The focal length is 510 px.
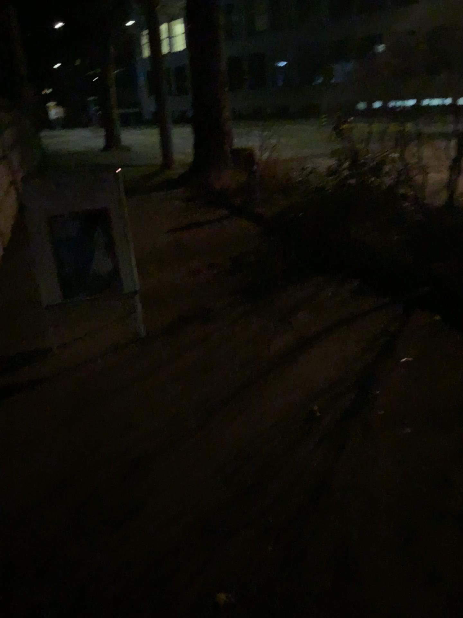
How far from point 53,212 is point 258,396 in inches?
73.1

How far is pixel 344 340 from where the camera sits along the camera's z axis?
3.37m

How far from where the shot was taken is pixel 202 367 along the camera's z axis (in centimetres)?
316

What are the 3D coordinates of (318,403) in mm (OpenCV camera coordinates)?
(458, 526, 2662)

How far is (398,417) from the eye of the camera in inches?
97.4

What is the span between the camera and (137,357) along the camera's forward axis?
3.38 meters

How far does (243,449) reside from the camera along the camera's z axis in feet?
7.69

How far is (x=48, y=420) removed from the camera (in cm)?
271

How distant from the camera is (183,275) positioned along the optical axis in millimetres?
4996

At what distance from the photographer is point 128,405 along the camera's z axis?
9.15 ft

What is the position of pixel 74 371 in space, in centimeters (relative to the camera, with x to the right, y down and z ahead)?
(-99, 44, 324)

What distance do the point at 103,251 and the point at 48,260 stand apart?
37 centimetres

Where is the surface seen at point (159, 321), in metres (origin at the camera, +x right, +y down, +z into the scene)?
(-0.55, 0.15, 3.97)

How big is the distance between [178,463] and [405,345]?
171cm

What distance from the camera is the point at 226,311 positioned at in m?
4.06
